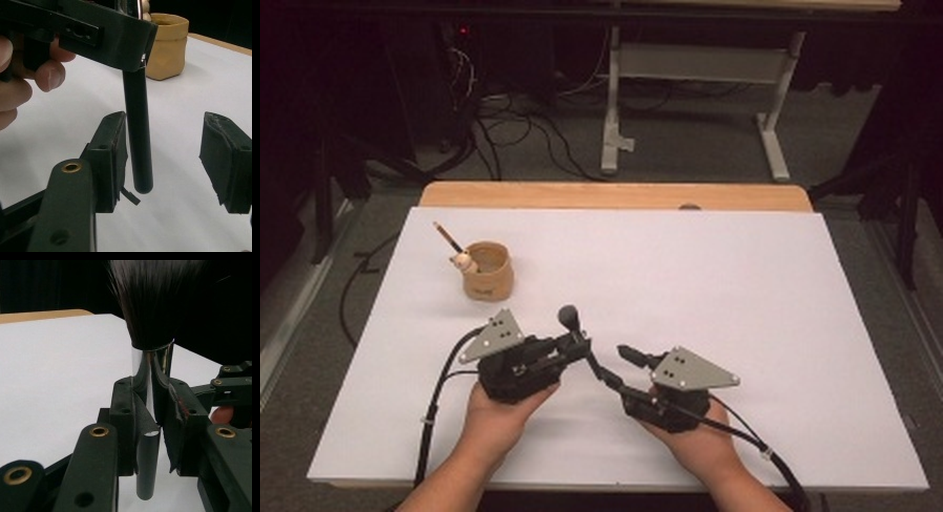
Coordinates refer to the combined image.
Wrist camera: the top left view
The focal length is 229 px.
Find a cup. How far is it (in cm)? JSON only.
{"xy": [166, 44], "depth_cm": 30.5}
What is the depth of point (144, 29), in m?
0.10
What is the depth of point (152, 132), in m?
0.24
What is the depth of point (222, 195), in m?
0.08
